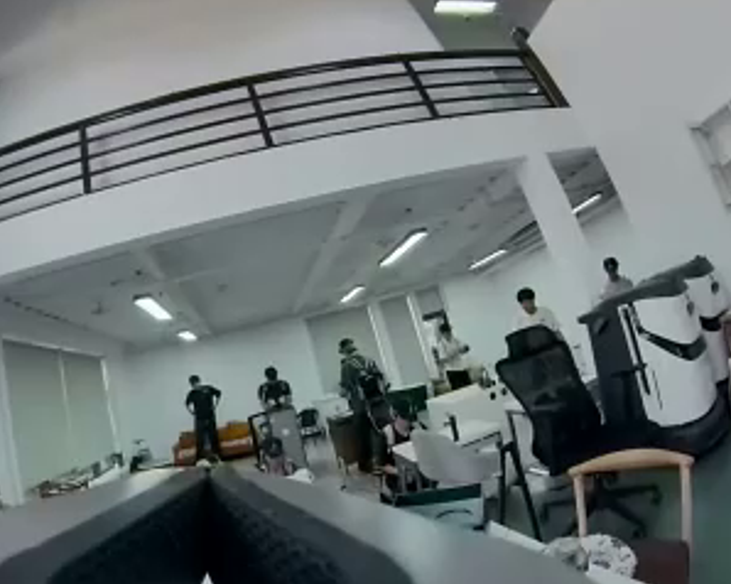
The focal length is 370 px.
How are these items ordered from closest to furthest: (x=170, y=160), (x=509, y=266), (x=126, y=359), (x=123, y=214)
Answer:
(x=123, y=214) < (x=170, y=160) < (x=126, y=359) < (x=509, y=266)

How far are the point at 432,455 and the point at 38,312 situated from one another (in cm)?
470.8

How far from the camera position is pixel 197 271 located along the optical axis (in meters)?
3.877

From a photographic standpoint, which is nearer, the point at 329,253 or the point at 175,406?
the point at 329,253

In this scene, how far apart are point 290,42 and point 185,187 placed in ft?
6.743

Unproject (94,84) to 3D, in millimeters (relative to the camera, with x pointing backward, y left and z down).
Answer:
(-2575, 2384, -2055)

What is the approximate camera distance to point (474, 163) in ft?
10.036

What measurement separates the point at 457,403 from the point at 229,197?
13.441ft

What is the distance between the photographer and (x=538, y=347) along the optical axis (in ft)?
7.792

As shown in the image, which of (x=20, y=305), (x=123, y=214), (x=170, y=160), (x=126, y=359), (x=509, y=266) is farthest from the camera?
(x=509, y=266)

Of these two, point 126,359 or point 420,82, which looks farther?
point 126,359

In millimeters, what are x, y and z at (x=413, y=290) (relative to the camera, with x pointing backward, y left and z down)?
(-6901, -844, -20)

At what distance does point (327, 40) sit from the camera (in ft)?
11.135

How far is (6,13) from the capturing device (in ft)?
7.117

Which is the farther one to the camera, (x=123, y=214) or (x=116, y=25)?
(x=116, y=25)

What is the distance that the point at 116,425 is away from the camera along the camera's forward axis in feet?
17.241

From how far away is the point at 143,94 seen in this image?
2.705m

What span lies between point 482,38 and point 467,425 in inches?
227.96

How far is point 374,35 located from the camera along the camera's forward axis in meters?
3.585

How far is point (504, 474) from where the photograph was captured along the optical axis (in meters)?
1.700

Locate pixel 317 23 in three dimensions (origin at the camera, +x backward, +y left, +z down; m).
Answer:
(-3.411, 0.288, -2.762)

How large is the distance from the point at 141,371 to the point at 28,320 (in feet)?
8.301

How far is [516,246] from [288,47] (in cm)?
527.4
